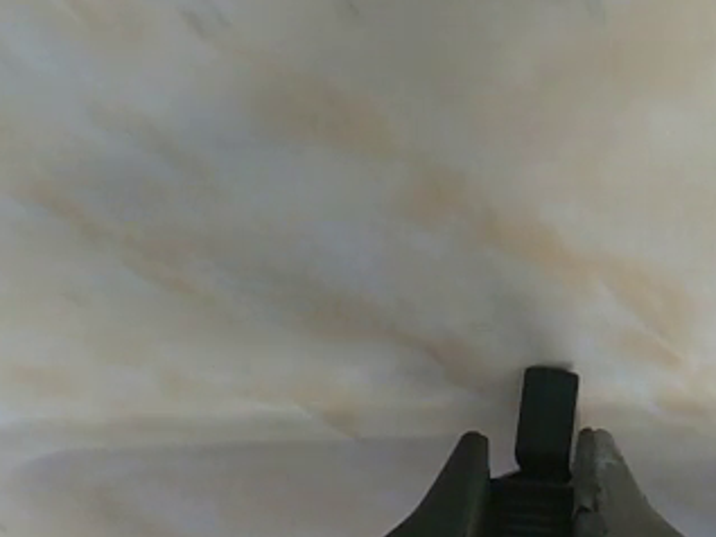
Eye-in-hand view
What's the depth of pixel (647, 32) in this frame (inches)?
It's roughly 4.1 inches from the lens.
Let me know the depth of pixel (626, 177). [inches]
Depth: 4.7 inches.
Pixel (477, 425) nearer to the lens than pixel (55, 131)?
no
What distance separates pixel (477, 425) from pixel (181, 377) (inches)?
Around 2.0 inches.
Which one is more distant from the lens: pixel (181, 377) or pixel (136, 7)?
Pixel (181, 377) is the more distant one.
Say the depth of pixel (570, 353). [inches]
Around 6.0 inches.
What's the length of the vector from pixel (647, 32) to pixel (136, 7) (inches)?
Approximately 2.1 inches.
